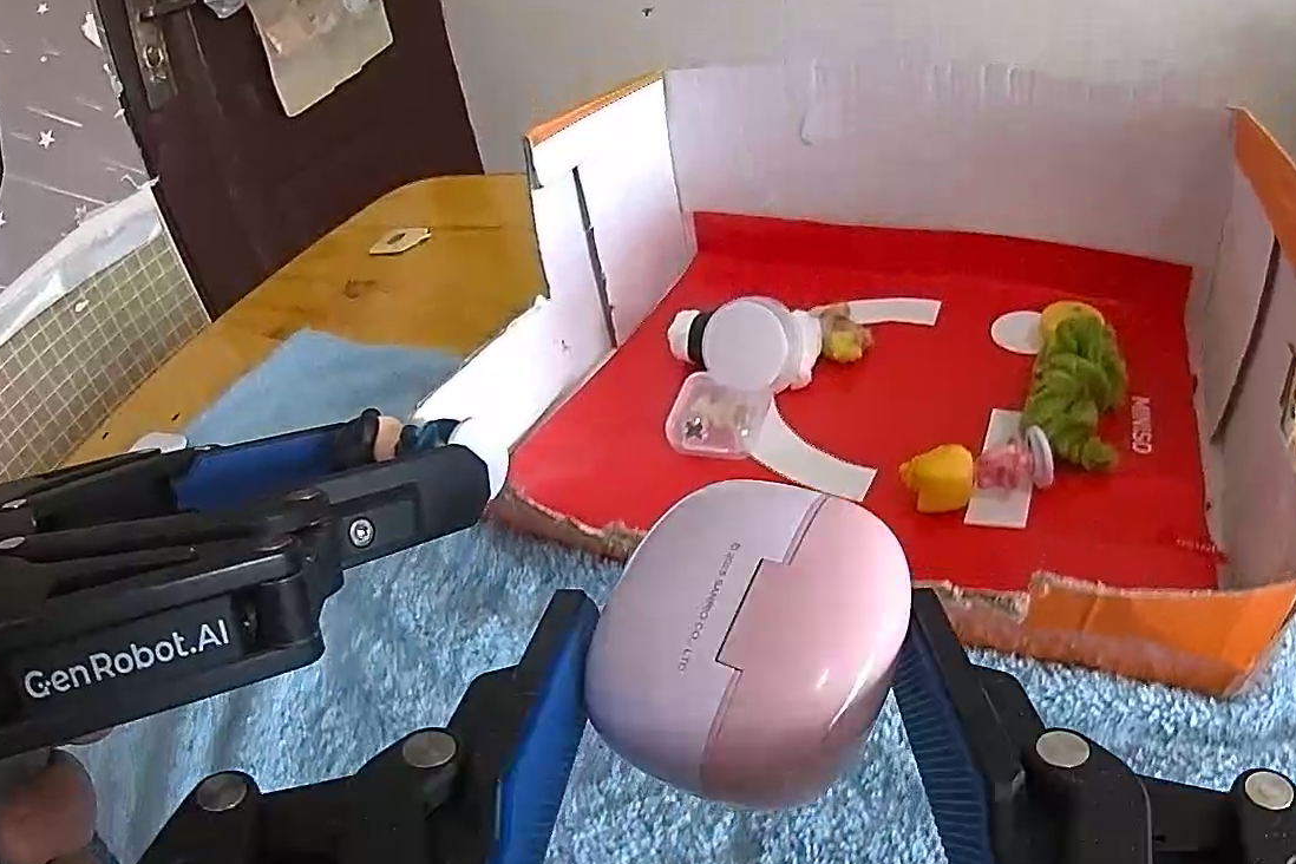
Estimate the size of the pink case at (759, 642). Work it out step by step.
True size ≈ 4.2 cm
Endpoints: (612, 592), (887, 686)
Apparent size = √((887 - 612)² + (686 - 592)²) = 291 px
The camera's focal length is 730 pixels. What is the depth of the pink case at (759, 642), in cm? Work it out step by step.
Depth = focal length · true size / apparent size = 730 · 4.2 / 291 = 10.5 cm
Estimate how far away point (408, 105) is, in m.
1.419
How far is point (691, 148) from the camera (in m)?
0.361
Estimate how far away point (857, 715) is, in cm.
9.3
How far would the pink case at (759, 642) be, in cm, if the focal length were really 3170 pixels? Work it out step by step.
Depth = focal length · true size / apparent size = 3170 · 4.2 / 291 = 45.8 cm
